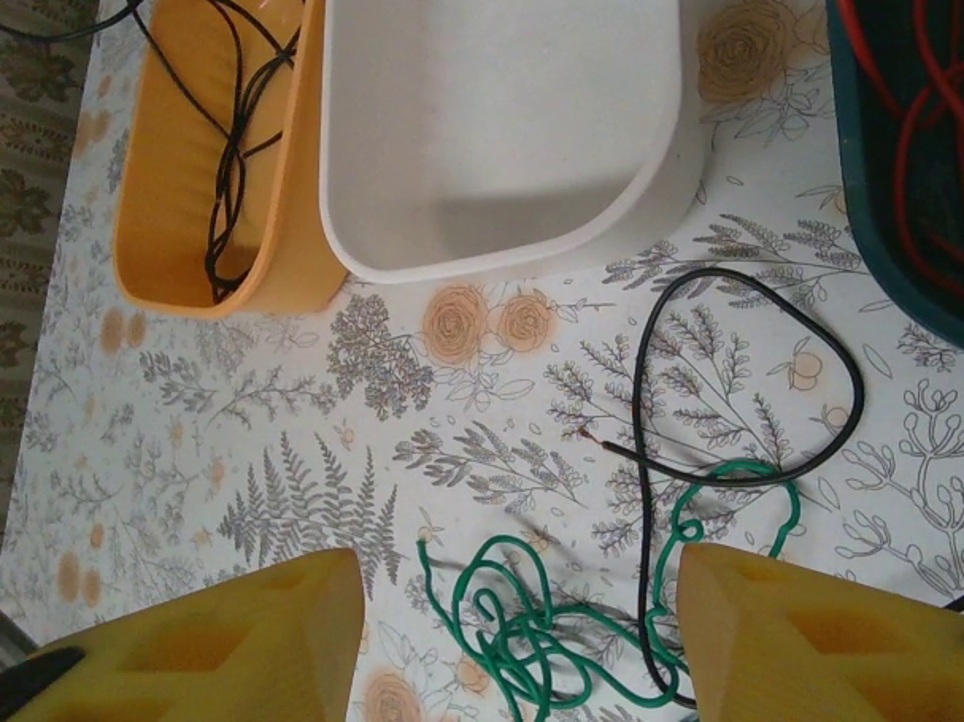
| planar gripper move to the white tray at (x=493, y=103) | left by 0.01 metres, up by 0.05 metres |
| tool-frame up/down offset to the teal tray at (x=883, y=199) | up by 0.04 metres |
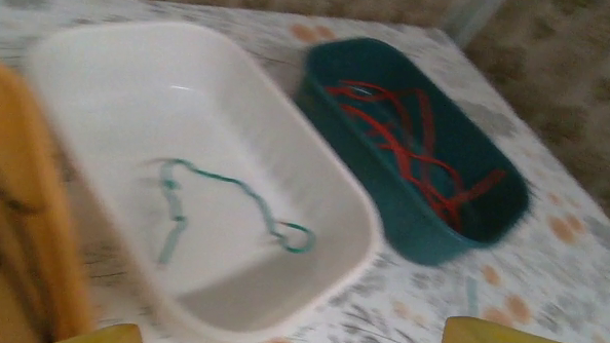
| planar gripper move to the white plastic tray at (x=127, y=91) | left by 0.13 metres, up by 0.00 metres |
